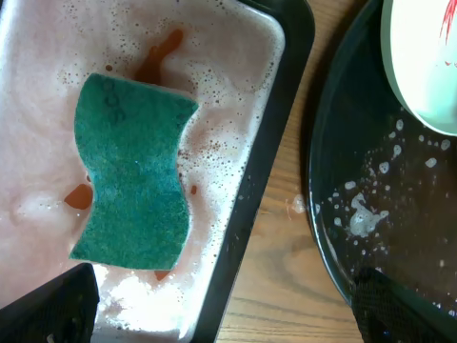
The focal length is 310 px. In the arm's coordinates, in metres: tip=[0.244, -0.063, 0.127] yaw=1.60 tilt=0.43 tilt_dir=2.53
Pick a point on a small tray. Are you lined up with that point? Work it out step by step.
Small tray: pixel (253, 173)
Going straight down, the gripper lands at: (179, 208)
Offset right in the image: about 0.058 m
Offset up in the image: about 0.017 m
Image right, in the arm's axes = (cos(yaw), sin(yaw)) = (cos(1.60), sin(1.60)) = (-0.029, 1.000)
Image up, in the arm's axes = (-sin(yaw), cos(yaw)) = (-1.000, -0.029)
Move = offset right * image right + offset up * image up = 0.058 * (-0.029, 1.000) + 0.017 * (-1.000, -0.029) = (-0.019, 0.058) m
Goal = tip + move = (0.244, -0.063) + (-0.019, 0.058) = (0.225, -0.005) m
Distance to move = sqrt((-0.019)^2 + 0.058^2) = 0.061 m
Lined up (within 0.02 m)? 0.061 >= 0.02, so no
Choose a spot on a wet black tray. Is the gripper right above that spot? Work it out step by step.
Wet black tray: pixel (323, 206)
Going straight down, the gripper lands at: (179, 208)
Offset right in the image: about 0.118 m
Offset up in the image: about -0.010 m
Image right, in the arm's axes = (cos(yaw), sin(yaw)) = (cos(1.60), sin(1.60)) = (-0.029, 1.000)
Image up, in the arm's axes = (-sin(yaw), cos(yaw)) = (-1.000, -0.029)
Move = offset right * image right + offset up * image up = 0.118 * (-0.029, 1.000) + (-0.010) * (-1.000, -0.029) = (0.007, 0.118) m
Goal = tip + move = (0.244, -0.063) + (0.007, 0.118) = (0.251, 0.055) m
Distance to move = sqrt(0.007^2 + 0.118^2) = 0.118 m
Lined up (within 0.02 m)? 0.118 >= 0.02, so no
